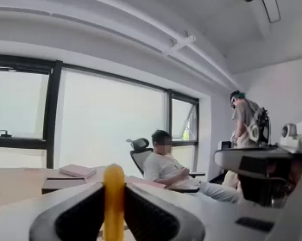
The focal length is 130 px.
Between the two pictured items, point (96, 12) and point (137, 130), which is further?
point (137, 130)

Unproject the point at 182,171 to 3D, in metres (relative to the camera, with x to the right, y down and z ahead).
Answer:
(0.309, 0.475, 1.216)

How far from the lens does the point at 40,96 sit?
1007 millimetres

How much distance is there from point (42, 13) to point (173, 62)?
5.465ft

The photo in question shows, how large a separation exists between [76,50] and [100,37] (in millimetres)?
323

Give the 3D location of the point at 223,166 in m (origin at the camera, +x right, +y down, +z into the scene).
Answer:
(0.111, 0.067, 0.189)

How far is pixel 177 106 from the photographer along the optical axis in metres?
2.576

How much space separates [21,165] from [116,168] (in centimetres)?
150.0

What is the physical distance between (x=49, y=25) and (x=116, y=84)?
3.427 ft

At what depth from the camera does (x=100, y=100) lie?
1.488m

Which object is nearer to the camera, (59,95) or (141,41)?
(59,95)

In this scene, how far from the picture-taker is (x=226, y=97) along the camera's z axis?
3.303 metres

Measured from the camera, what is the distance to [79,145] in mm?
1300

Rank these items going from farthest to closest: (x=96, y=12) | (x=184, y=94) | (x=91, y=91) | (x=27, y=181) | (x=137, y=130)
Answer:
(x=184, y=94) > (x=137, y=130) > (x=91, y=91) > (x=96, y=12) > (x=27, y=181)

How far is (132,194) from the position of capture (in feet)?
0.296

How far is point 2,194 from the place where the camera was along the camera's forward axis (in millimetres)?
294

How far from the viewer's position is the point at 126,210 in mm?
96
